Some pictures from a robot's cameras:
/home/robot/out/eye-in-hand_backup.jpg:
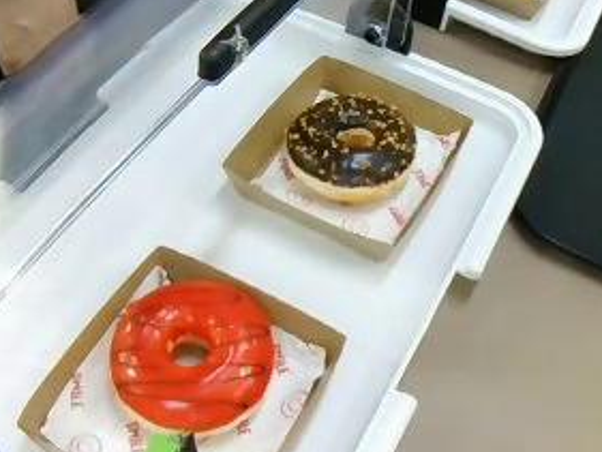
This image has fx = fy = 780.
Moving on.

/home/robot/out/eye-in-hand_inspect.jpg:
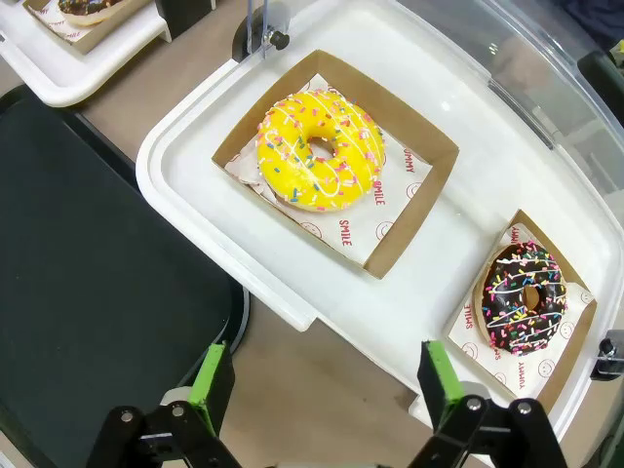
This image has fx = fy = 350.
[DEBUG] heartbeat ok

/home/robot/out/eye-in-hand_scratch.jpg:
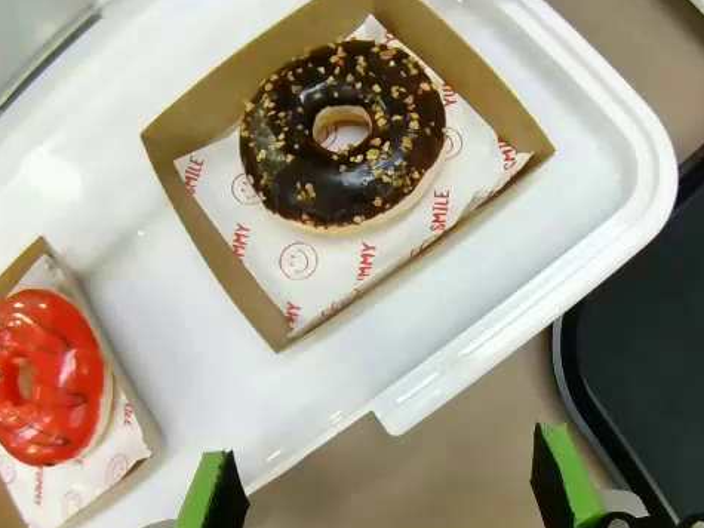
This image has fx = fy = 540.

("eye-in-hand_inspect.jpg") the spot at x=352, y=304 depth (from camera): 25.3 cm
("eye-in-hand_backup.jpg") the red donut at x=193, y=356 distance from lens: 43.6 cm
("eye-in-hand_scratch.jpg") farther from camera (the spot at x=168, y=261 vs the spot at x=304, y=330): The spot at x=168, y=261
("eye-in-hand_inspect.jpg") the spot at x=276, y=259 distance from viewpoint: 24.8 cm
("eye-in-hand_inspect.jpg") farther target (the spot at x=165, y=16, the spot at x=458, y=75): The spot at x=458, y=75
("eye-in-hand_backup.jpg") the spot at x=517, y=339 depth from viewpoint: 48.7 cm
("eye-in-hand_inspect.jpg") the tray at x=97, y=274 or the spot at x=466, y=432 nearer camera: The spot at x=466, y=432
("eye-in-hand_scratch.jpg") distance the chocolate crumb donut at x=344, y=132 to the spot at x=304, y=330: 9.1 cm
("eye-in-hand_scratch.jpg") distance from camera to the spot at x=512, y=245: 23.1 cm
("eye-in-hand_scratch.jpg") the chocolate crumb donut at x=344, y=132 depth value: 24.0 cm
